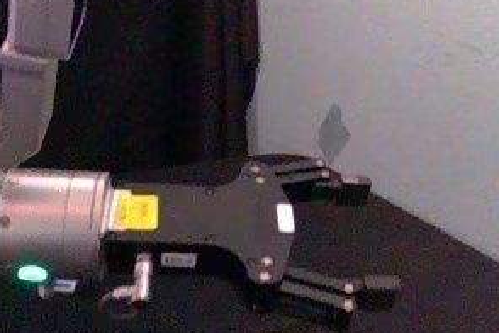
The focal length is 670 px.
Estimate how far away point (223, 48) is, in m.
0.97
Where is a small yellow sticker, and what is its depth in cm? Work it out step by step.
Position in the image: (138, 209)
Opposite edges: (115, 211), (157, 213)
Size in pixels = sqrt((157 - 115)^2 + (213 - 211)^2) = 42 px
True size: about 2.2 cm
Depth = focal length * true size / size in pixels = 670 * 2.2 / 42 = 35.1 cm
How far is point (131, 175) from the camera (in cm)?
85.3
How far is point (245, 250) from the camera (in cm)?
33.4
